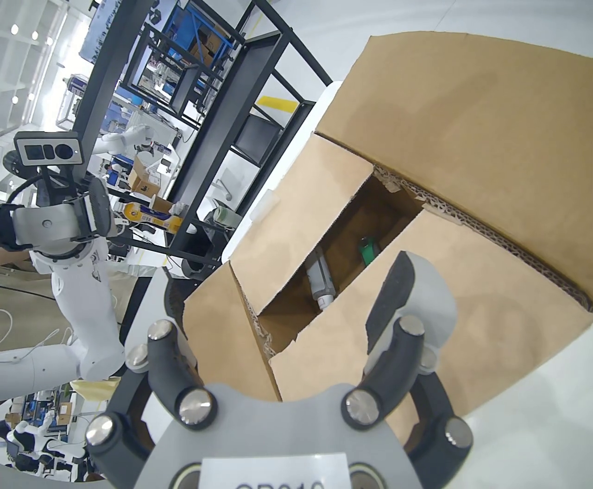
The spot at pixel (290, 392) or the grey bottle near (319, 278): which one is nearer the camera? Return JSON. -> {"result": "spot at pixel (290, 392)"}
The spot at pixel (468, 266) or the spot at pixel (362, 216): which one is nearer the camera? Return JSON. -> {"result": "spot at pixel (468, 266)"}
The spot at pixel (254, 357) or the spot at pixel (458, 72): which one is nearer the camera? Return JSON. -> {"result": "spot at pixel (458, 72)"}
